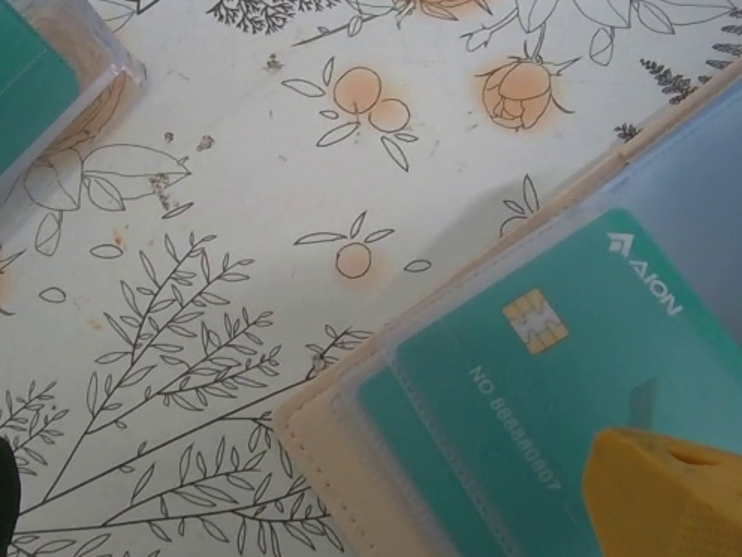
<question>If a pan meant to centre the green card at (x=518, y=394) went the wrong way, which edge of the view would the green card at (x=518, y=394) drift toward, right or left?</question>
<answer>right</answer>
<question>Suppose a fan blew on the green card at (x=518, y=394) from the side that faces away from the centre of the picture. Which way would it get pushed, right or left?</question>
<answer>left</answer>
